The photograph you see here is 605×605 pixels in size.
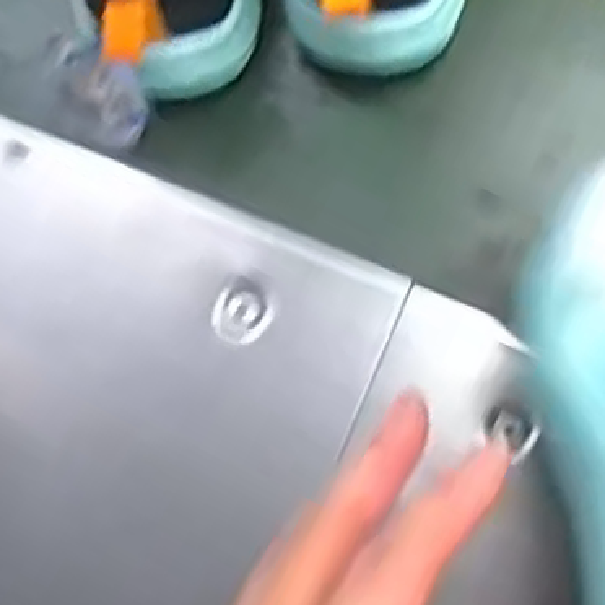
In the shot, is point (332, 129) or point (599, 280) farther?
point (332, 129)

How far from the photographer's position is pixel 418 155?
477mm

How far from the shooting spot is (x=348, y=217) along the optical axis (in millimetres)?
483

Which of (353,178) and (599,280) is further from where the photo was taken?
(353,178)

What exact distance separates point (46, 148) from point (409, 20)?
0.491 feet

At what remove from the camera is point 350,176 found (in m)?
0.479

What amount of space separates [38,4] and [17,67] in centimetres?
7.2

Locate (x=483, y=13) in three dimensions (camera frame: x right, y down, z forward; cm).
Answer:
(7.8, -12.4, 46.3)

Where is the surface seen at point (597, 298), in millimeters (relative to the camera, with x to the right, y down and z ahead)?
(89, -1, 329)

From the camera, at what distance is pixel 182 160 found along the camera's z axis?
18.39 inches

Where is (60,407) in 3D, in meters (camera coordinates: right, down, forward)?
(-0.088, 0.037, 0.425)

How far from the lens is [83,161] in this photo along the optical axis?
435mm

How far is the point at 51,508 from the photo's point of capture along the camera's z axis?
427mm

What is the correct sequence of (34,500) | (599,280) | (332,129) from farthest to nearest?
(332,129) > (34,500) > (599,280)

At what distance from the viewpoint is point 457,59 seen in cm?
46.7

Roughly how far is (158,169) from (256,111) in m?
0.047

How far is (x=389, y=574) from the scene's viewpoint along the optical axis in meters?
0.271

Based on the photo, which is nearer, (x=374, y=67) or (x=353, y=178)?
(x=374, y=67)

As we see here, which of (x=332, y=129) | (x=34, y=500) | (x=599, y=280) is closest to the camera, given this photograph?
(x=599, y=280)

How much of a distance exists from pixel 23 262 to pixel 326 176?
12.9 cm

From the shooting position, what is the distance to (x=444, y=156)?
0.477 meters

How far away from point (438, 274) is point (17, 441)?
185 mm

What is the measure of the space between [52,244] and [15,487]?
0.089 meters
